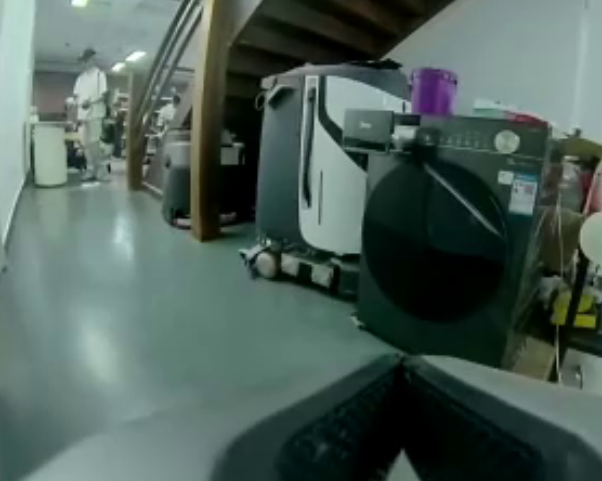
camera to the spot at pixel (x=328, y=46) distance pls
Give it in m. 2.32
Camera-to-spot at pixel (x=172, y=232) range, in m? 2.43
Can you tell me whether the spot at pixel (x=531, y=133) or the spot at pixel (x=100, y=261) is closer to the camera? spot at pixel (x=531, y=133)
How far is the spot at pixel (x=531, y=133) located from the spot at pixel (x=172, y=232), in m? 2.34
Between the spot at pixel (x=271, y=295) and the spot at pixel (x=139, y=258), what's closest to the camera? spot at pixel (x=271, y=295)
